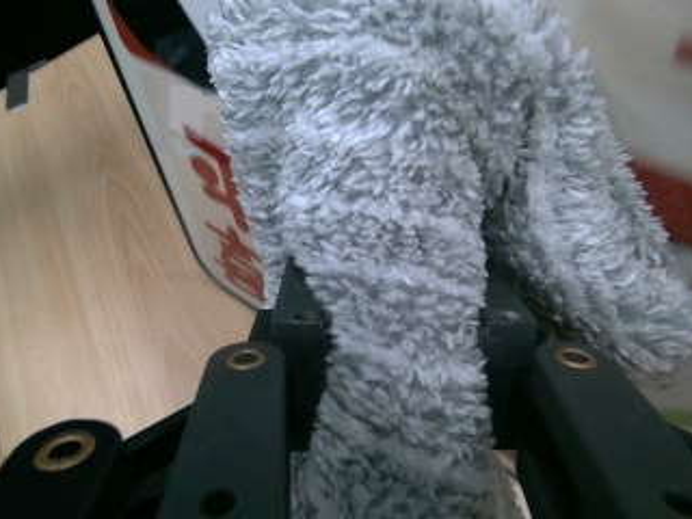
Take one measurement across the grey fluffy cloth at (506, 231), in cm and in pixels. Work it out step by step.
True span ≈ 7.0 cm
Endpoints: (265, 278), (648, 205)
Apparent span = √((648 − 265)² + (278 − 205)²) = 390 px
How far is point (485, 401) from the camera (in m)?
0.075
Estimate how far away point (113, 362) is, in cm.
29.5
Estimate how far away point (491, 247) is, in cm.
8.7
